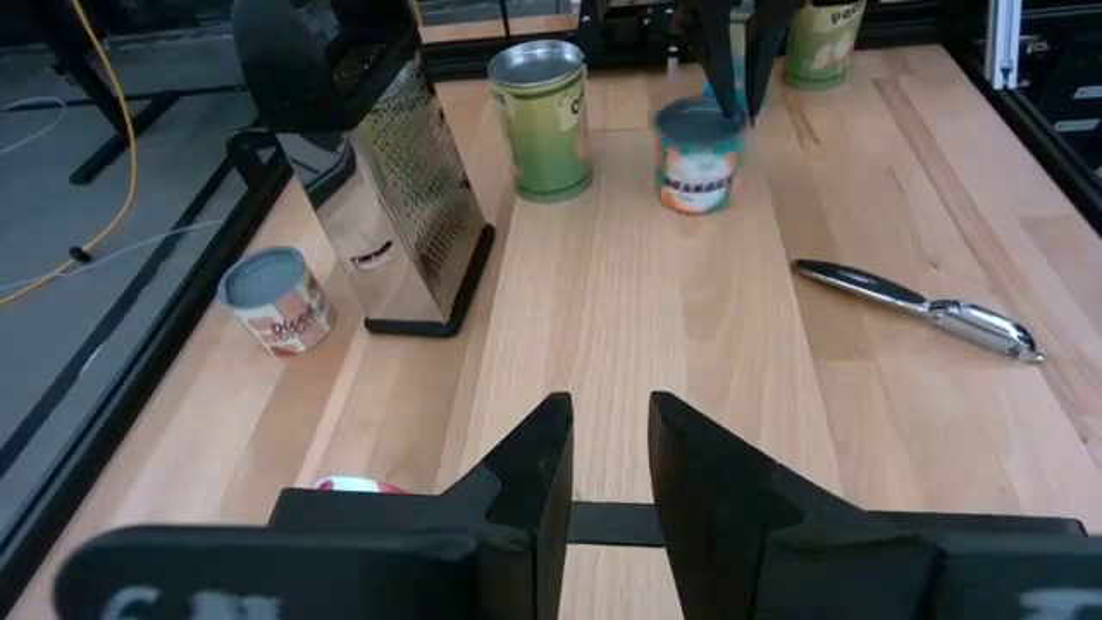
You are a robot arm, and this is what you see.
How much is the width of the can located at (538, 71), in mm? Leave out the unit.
62
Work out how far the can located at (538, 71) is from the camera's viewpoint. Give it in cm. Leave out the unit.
38.8
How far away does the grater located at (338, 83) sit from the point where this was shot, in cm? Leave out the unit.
28.8
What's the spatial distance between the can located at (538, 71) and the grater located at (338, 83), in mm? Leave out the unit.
150
